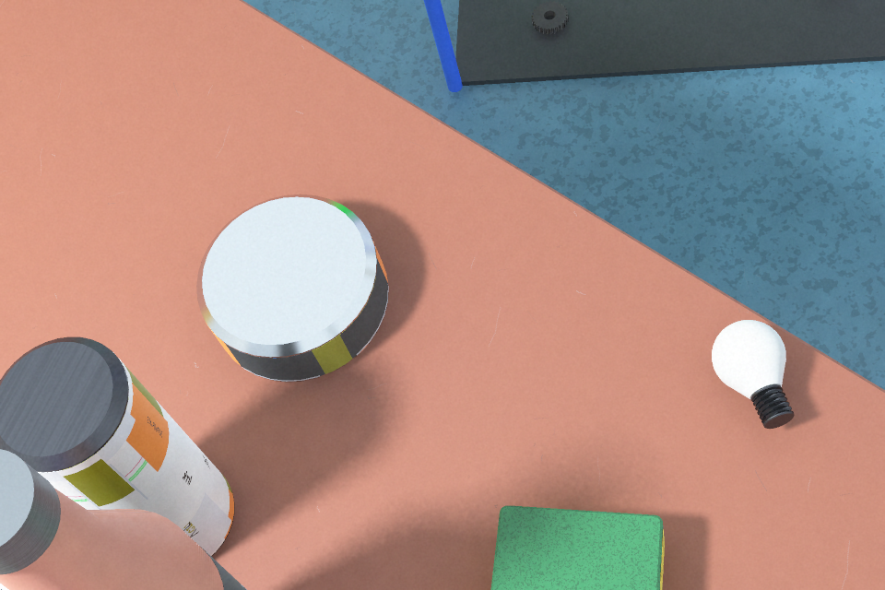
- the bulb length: 3.8 centimeters
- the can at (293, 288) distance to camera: 60.1 centimeters
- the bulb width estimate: 2.6 centimeters
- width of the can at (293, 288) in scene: 8.3 centimeters
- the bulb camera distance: 55.4 centimeters
